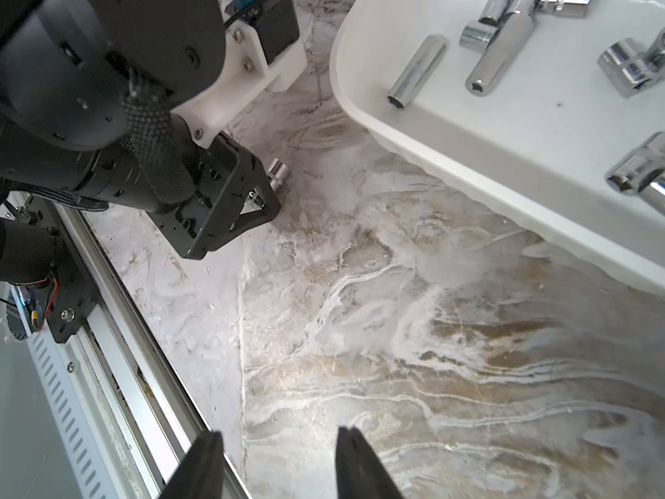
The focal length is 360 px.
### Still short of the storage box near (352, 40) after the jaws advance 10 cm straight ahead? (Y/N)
Y

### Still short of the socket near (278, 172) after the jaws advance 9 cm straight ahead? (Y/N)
Y

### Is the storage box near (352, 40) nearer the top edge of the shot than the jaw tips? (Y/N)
Y

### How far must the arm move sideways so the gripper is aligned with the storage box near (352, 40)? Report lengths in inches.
1.8 in right

